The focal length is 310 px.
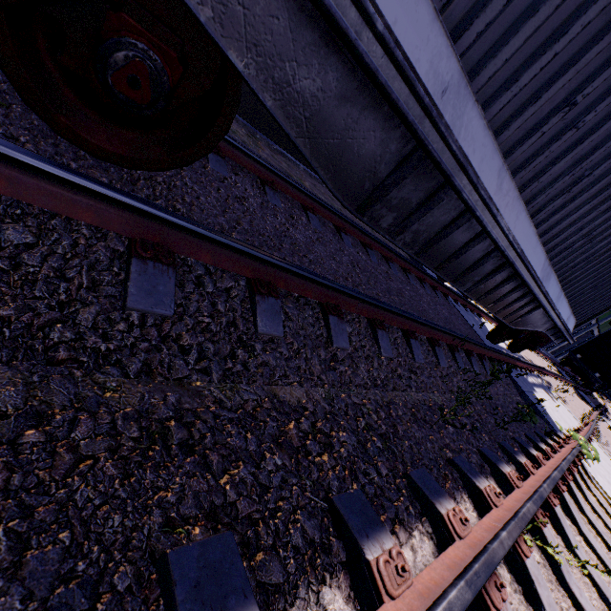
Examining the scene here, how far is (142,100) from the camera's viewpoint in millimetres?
1296

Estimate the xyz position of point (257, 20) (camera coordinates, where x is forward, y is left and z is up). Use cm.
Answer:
(121, 19, 113)

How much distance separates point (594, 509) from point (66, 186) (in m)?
7.06

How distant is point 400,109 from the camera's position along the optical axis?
60.5 inches

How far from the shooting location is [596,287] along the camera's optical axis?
5805 mm

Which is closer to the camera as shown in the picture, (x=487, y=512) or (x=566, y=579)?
(x=487, y=512)

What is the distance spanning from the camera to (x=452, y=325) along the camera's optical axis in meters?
6.32

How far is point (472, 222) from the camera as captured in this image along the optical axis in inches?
107

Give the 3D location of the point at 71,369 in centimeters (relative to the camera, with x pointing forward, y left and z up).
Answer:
(117, 90, -25)

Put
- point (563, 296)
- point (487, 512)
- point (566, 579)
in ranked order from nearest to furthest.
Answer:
point (487, 512) < point (566, 579) < point (563, 296)

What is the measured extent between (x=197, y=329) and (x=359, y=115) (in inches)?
57.2

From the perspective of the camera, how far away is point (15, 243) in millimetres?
1259

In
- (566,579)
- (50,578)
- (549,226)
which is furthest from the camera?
(549,226)

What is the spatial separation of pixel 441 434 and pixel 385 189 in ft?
7.34

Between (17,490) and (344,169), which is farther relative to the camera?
(344,169)

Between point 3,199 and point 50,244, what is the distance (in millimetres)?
257

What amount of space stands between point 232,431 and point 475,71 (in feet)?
7.80

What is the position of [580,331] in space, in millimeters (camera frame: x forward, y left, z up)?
(31047, -27991, -2668)

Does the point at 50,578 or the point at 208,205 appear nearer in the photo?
the point at 50,578

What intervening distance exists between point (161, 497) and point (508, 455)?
3808 mm

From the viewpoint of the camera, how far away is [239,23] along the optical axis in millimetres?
1198

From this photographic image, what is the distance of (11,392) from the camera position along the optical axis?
3.31 ft

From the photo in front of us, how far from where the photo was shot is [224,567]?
942 millimetres
